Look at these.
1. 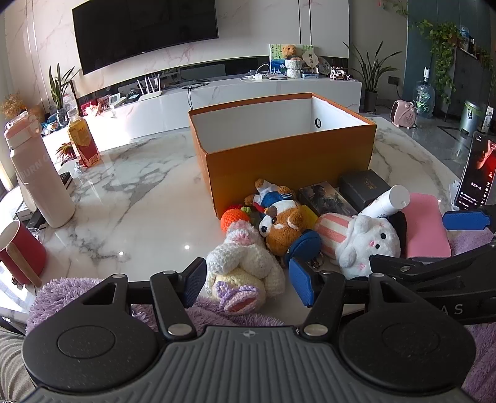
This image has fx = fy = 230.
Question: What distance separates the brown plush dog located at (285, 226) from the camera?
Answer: 244 mm

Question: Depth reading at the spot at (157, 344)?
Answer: 52 mm

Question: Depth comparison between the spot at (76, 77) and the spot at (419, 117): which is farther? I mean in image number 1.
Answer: the spot at (419, 117)

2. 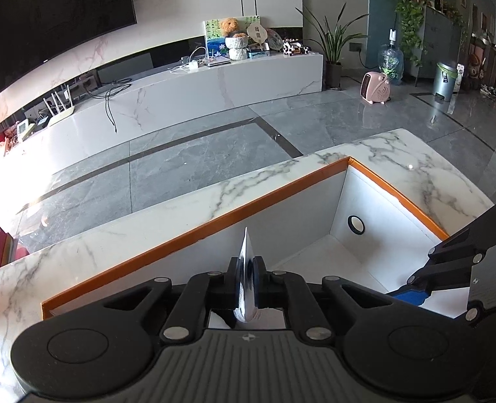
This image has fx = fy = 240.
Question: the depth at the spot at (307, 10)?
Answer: 1324 mm

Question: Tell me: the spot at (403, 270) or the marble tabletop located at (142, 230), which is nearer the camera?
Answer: the spot at (403, 270)

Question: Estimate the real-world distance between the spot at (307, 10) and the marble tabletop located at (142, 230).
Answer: 1857 mm

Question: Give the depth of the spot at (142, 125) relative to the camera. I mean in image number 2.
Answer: 1286 mm

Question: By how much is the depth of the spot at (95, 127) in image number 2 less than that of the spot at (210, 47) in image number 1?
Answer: 354 mm

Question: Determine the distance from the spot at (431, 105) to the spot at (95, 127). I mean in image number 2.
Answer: 2560 mm

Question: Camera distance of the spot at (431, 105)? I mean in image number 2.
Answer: 1544 mm

